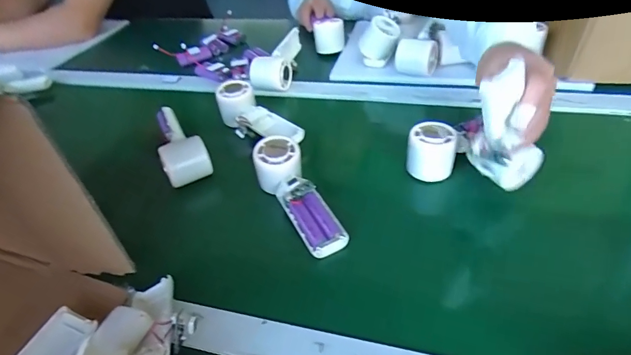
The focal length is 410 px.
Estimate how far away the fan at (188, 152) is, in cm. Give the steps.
Opposite edges: (163, 106), (192, 182)
Real span ≈ 11.6 cm
Span in the image = √((192 − 163)² + (182 − 106)²) = 81 px
Depth = focal length × real span ÷ span in the image = 410 × 11.6 ÷ 81 = 58.7 cm
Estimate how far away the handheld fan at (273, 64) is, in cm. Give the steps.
Opposite edges: (294, 27), (276, 90)
Real span ≈ 11.8 cm
Span in the image = √((294 − 276)² + (90 − 27)²) = 66 px
Depth = focal length × real span ÷ span in the image = 410 × 11.8 ÷ 66 = 73.3 cm
